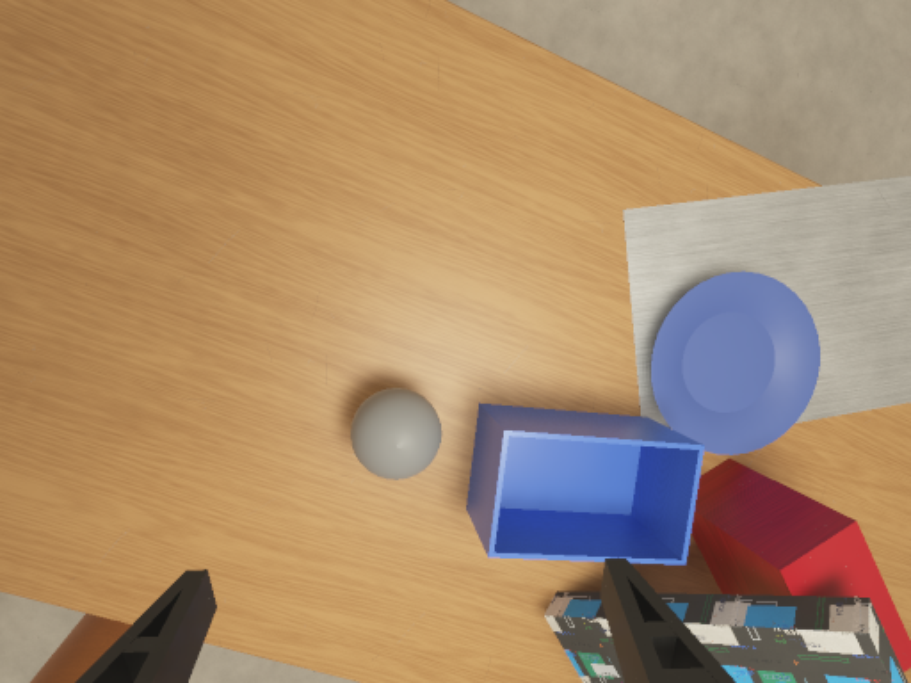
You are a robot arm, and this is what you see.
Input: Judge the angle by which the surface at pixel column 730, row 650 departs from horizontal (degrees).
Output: 47°
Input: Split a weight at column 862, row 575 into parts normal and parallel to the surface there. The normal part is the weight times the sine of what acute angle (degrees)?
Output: 90°
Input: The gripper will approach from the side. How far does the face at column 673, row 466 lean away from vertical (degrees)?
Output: 0°
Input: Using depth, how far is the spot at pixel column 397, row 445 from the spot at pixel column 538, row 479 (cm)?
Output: 14.5 cm
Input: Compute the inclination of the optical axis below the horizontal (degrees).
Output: 79°
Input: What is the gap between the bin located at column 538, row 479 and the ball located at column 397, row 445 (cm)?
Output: 3.3 cm
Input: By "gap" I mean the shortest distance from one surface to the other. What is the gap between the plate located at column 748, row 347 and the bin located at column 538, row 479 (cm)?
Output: 0.7 cm
